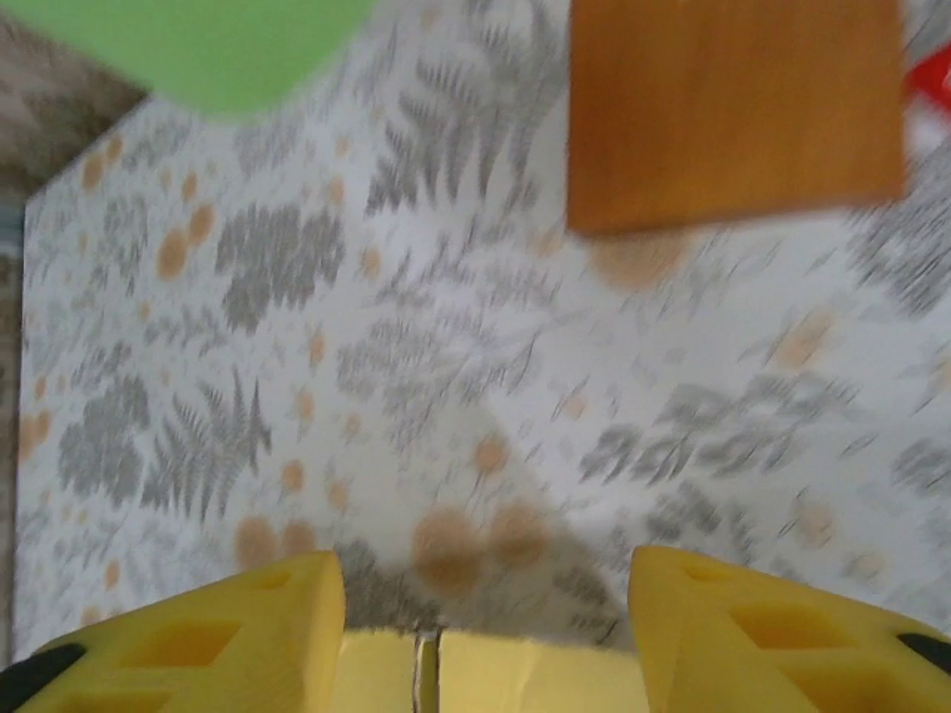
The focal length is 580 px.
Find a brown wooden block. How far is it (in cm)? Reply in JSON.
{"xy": [718, 110], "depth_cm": 21.7}
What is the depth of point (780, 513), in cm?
20.8
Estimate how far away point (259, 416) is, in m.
0.371
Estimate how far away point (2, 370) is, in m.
0.627
